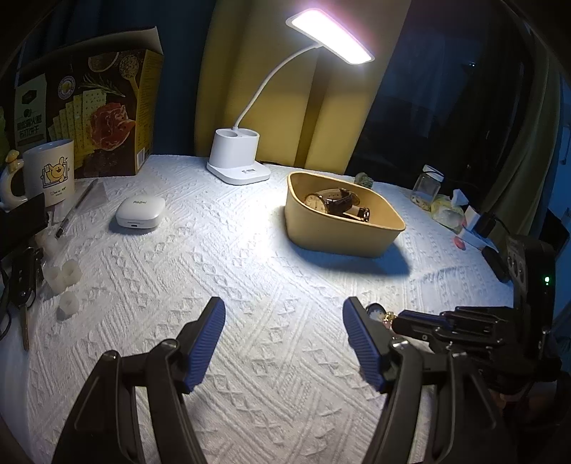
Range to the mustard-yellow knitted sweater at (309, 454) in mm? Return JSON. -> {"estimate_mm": null}
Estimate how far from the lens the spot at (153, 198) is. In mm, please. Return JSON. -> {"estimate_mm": 227}
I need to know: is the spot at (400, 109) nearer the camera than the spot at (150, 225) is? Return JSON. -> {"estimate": false}
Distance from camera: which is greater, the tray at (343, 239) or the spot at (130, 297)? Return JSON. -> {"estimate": "tray at (343, 239)"}
